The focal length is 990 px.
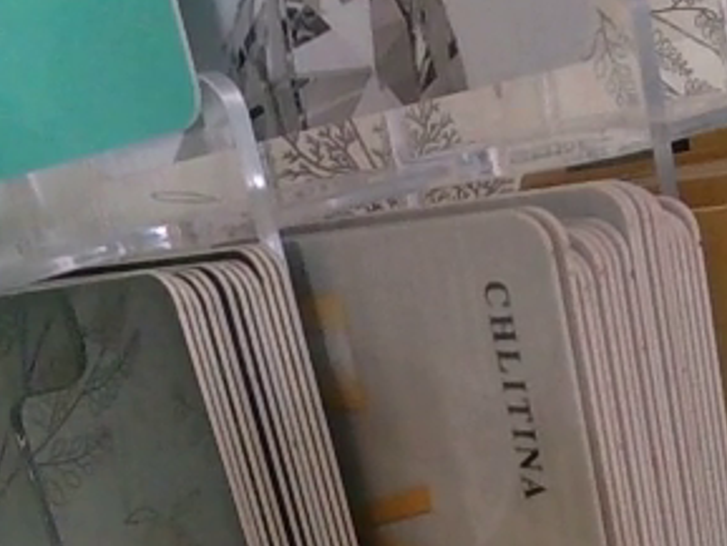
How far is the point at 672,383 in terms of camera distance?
7.6 cm

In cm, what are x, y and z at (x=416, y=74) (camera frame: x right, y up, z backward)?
(0.4, 1.5, -8.0)

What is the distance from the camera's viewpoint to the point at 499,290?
7.2 cm

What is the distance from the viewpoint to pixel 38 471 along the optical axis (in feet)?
0.350

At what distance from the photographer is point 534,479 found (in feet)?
0.244

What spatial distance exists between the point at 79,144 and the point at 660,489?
0.183ft

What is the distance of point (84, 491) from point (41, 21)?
4.6 cm

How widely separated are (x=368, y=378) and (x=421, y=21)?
0.029 meters

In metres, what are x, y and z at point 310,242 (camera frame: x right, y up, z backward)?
(-0.005, 0.002, -0.084)

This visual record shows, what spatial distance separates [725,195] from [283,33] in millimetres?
40

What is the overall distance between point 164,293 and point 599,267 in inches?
1.29

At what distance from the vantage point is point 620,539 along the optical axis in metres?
0.072

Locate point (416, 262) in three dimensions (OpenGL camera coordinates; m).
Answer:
(0.004, 0.001, -0.077)

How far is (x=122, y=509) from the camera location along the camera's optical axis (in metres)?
0.094

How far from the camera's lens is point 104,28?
83 mm

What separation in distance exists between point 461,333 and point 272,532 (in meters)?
0.023

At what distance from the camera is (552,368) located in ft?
0.232

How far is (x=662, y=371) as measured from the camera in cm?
7.6
